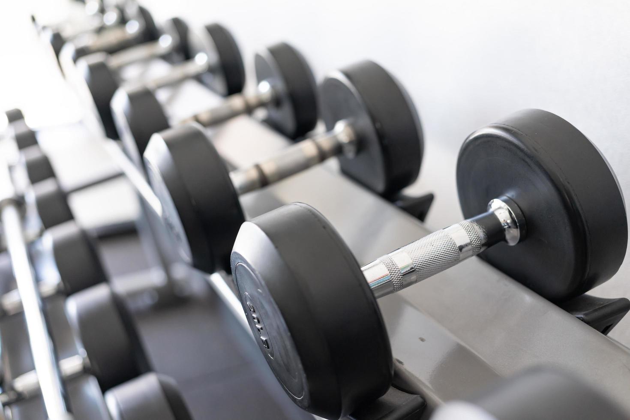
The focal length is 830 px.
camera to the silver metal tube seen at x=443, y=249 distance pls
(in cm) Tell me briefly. Somewhere near 62.8 centimetres.
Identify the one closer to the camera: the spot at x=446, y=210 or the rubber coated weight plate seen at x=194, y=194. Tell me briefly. The rubber coated weight plate seen at x=194, y=194 is nearer the lens.
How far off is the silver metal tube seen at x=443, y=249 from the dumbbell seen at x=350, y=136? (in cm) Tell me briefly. Just about 19.6 centimetres.
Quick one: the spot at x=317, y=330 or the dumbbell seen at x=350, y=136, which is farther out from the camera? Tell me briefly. Looks like the dumbbell seen at x=350, y=136.
